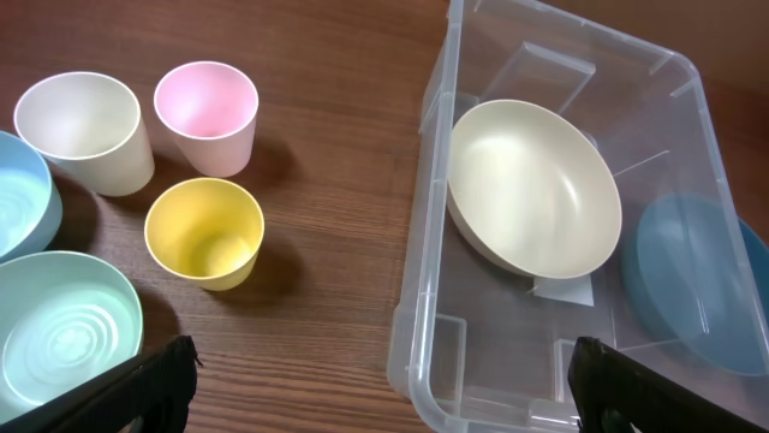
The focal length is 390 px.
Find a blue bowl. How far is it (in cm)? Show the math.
Position in the image: (690, 296)
Edge pixels: (656, 201), (715, 364)
Size in the image = √((715 - 656)² + (364 - 201)²) = 173 px
Physical size ≈ 14.9 cm
Distance from the camera = focal length · physical size / size in the image = 390 · 14.9 / 173 = 33.6 cm
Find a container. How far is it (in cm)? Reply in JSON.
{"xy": [489, 324], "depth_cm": 38.0}
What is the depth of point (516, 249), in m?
0.415
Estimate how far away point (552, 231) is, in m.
0.438
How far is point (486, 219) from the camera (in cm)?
42.0
